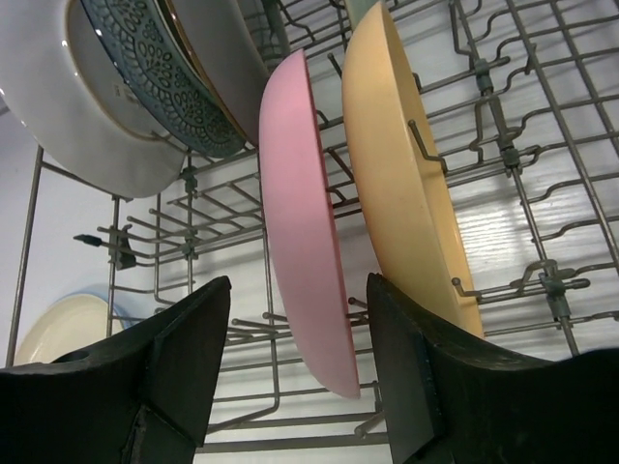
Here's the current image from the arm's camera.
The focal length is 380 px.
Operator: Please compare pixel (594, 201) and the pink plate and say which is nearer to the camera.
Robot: The pink plate
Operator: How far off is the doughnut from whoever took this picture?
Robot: Not in the image
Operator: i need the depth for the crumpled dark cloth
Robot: Not found
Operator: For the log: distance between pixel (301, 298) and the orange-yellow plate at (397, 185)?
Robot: ~5.6 centimetres
